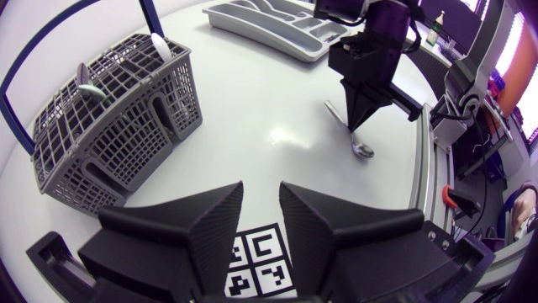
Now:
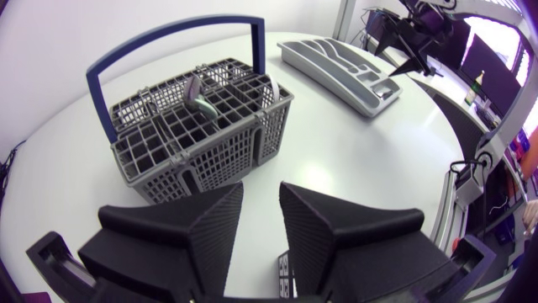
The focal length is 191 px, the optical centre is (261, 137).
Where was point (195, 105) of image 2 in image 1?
[87, 92]
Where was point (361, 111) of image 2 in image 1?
[301, 58]
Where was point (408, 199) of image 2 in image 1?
[374, 146]
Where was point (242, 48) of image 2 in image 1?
[170, 24]
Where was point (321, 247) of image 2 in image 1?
on the gripper
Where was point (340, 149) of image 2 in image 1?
[278, 102]
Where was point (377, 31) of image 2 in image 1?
out of view
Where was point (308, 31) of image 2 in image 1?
out of view
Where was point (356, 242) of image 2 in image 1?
on the gripper
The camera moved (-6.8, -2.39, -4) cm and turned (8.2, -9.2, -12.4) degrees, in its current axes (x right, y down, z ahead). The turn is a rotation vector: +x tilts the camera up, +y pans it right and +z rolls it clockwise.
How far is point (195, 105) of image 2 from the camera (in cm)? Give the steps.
In image 1: (87, 92)
Lens distortion: too large to triangulate
Depth by eye ~ 20.4 cm
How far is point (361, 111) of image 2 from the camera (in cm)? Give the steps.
In image 1: (301, 58)
Lens distortion: too large to triangulate
Depth by eye ~ 41.2 cm
